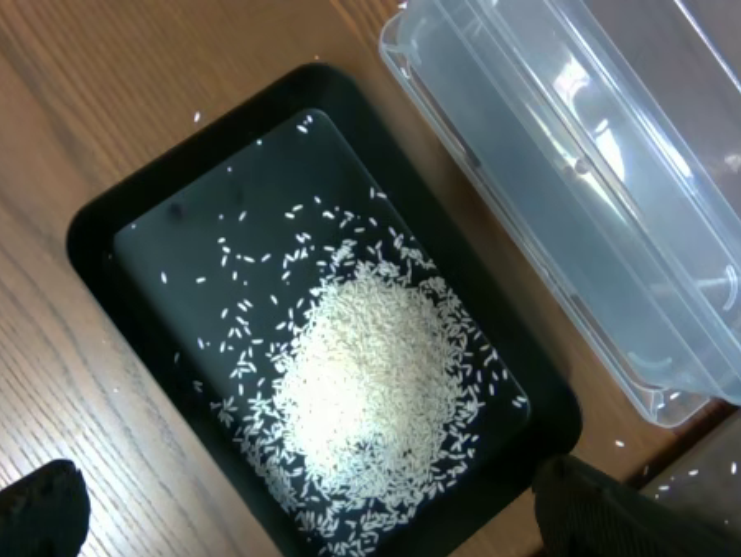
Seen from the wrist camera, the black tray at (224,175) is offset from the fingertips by 5.1 centimetres to the left.
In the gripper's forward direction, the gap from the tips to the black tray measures 25.9 centimetres.
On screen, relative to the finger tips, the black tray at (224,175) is higher.
